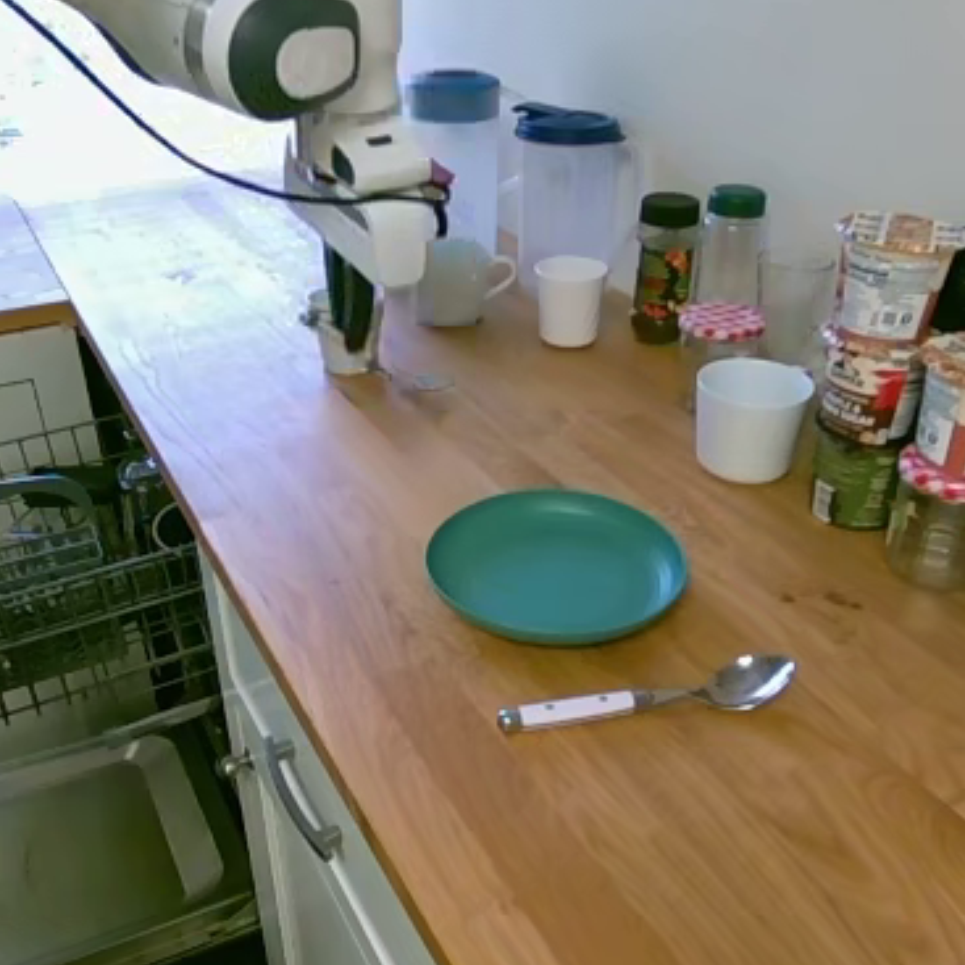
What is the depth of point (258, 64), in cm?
67.1
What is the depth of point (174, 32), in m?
0.693
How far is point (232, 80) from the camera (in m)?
0.677
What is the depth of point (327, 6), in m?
0.687
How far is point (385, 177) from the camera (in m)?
0.761
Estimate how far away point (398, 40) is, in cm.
76.0
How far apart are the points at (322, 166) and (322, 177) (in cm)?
2.8
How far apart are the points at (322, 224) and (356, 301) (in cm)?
7.0
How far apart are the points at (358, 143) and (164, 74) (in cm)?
14.4
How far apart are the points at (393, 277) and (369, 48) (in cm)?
16.3
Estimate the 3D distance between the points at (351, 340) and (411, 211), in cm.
16.8
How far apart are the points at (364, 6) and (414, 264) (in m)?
0.183
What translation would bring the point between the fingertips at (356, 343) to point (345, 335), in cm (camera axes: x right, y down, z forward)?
-0.9, -0.6, -0.6
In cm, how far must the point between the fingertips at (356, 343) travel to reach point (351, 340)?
2.1
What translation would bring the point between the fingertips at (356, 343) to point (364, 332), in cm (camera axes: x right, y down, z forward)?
0.9, -0.6, -2.0
